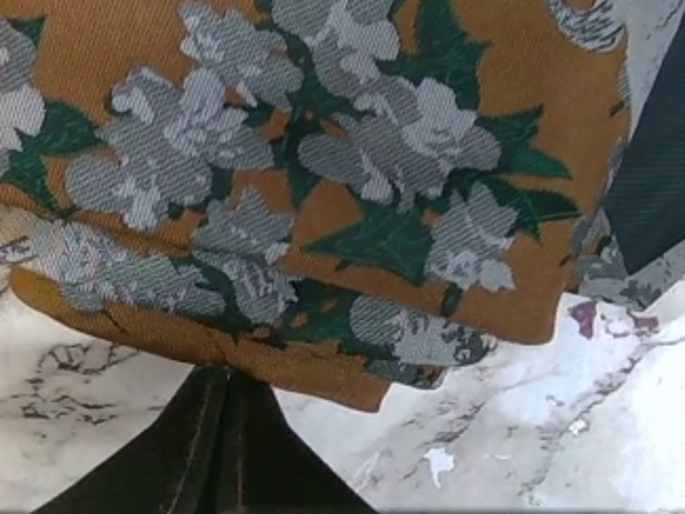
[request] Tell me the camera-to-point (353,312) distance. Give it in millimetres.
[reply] 111
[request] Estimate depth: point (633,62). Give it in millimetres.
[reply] 107
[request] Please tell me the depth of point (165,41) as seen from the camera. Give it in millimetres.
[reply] 94
